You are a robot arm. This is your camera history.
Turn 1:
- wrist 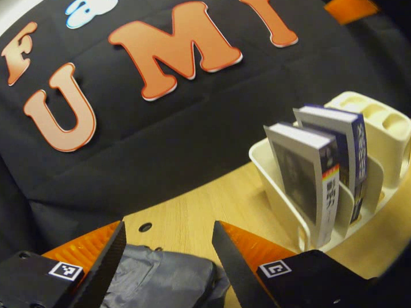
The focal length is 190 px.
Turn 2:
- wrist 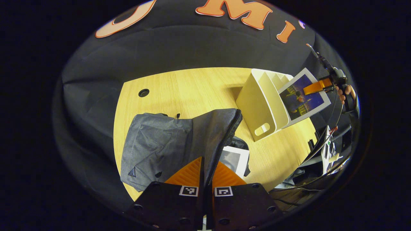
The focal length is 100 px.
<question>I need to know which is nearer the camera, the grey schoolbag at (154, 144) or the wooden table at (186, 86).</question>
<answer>the grey schoolbag</answer>
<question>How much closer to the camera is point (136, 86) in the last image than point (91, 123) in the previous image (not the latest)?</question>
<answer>10.3 cm</answer>
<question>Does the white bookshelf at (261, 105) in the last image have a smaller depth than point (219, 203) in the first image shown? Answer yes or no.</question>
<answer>yes</answer>
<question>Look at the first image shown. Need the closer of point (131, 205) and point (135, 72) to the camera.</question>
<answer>point (135, 72)</answer>
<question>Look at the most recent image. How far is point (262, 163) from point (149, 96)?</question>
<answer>approx. 60.5 cm</answer>
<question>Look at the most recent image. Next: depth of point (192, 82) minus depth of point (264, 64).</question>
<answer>approx. -11.2 cm</answer>
